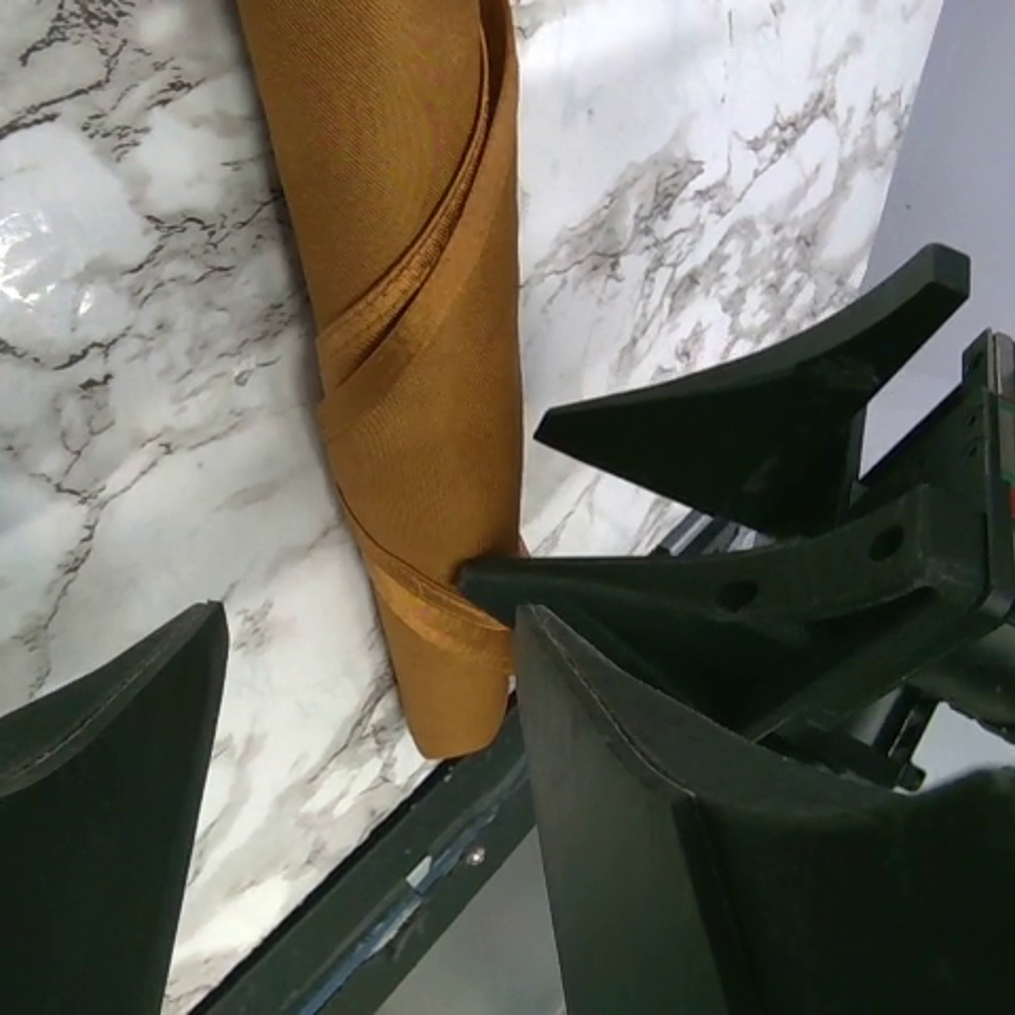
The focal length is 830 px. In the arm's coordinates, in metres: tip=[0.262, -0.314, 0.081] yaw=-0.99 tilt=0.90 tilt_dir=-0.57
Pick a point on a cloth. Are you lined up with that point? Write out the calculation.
Cloth: at (385, 94)
Spot straight below the gripper: (154, 500)
Offset right in the image ≈ 0.043 m
Offset up in the image ≈ 0.080 m
Image right, in the arm's axes = (cos(yaw), sin(yaw)) = (cos(-0.99), sin(-0.99)) = (0.549, -0.836)
Image up, in the arm's axes = (-sin(yaw), cos(yaw)) = (0.836, 0.549)
Move = offset right × image right + offset up × image up = 0.043 × (0.549, -0.836) + 0.080 × (0.836, 0.549) = (0.090, 0.008) m
New position = tip + move = (0.262, -0.314) + (0.090, 0.008) = (0.352, -0.306) m
Distance to move = √(0.090² + 0.008²) = 0.090 m
Lined up (within 0.02 m)? 0.090 ≥ 0.02, so no
